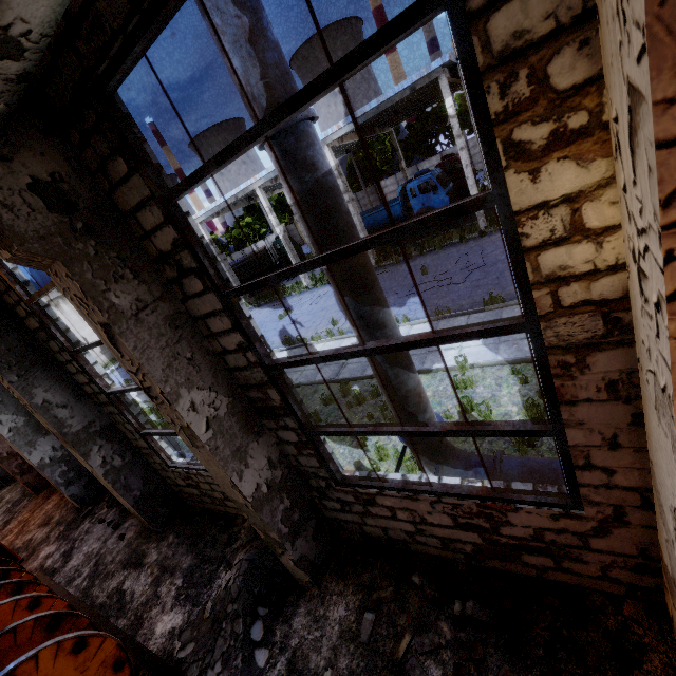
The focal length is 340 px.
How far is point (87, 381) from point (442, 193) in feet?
68.2

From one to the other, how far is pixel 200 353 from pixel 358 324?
1976 mm

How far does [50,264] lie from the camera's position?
3.16 metres

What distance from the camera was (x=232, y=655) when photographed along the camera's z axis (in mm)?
4758

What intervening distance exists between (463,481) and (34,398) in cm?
741

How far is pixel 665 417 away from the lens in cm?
177

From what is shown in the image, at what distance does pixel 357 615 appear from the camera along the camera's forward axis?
14.8ft

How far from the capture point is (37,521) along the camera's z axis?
36.0 feet

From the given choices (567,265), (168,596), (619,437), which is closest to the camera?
(567,265)

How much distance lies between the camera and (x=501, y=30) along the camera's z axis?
1.70 meters

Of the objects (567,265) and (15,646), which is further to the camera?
(15,646)

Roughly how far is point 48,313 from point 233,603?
19.2 feet

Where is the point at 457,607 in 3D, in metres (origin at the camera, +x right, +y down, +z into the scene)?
(1.44, 3.24, 4.06)

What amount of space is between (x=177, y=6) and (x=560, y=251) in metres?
3.10

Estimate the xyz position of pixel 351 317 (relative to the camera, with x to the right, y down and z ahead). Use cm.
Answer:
(17, -26, 434)

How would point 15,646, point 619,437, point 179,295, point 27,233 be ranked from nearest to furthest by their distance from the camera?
1. point 619,437
2. point 27,233
3. point 179,295
4. point 15,646

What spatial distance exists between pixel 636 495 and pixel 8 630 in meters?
7.18

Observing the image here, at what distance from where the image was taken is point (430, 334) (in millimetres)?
2926

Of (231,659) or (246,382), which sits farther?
(231,659)

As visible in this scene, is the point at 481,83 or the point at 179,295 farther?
the point at 179,295

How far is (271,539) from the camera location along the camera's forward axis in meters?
4.71

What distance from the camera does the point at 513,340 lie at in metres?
8.96

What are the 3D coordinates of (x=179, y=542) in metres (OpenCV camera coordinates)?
(-3.37, 4.34, 7.17)
